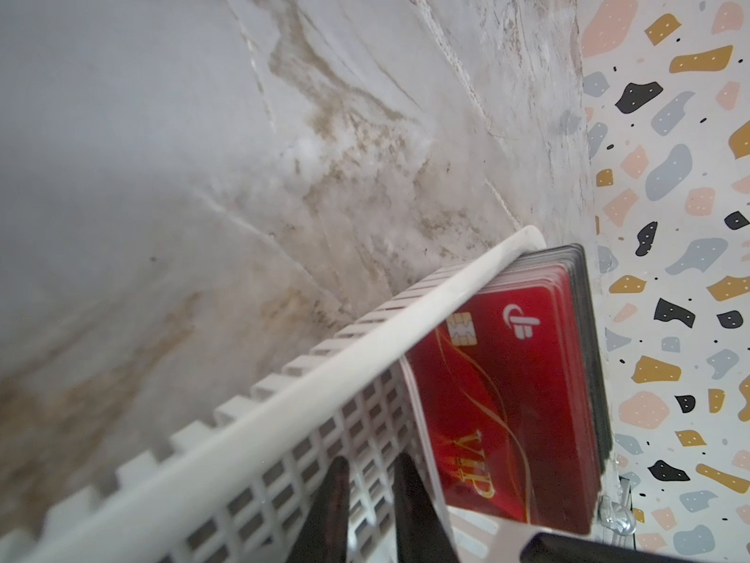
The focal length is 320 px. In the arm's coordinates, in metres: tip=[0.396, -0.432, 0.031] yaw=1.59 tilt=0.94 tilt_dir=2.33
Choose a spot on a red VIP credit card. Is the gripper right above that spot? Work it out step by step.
Red VIP credit card: at (497, 366)
Where the gripper would land: (355, 464)
Offset right in the image ≈ 0.027 m
Offset up in the image ≈ 0.028 m
Image right, in the arm's axes = (cos(yaw), sin(yaw)) = (cos(1.59), sin(1.59)) = (-0.019, 1.000)
Image up, in the arm's axes = (-sin(yaw), cos(yaw)) = (-1.000, -0.019)
Move = offset right · image right + offset up · image up = 0.027 · (-0.019, 1.000) + 0.028 · (-1.000, -0.019) = (-0.029, 0.026) m
Target = tip + move = (0.396, -0.432) + (-0.029, 0.026) = (0.367, -0.406) m
Distance to move = √((-0.029)² + 0.026²) = 0.039 m
Lined up (within 0.02 m)? 0.039 ≥ 0.02, so no
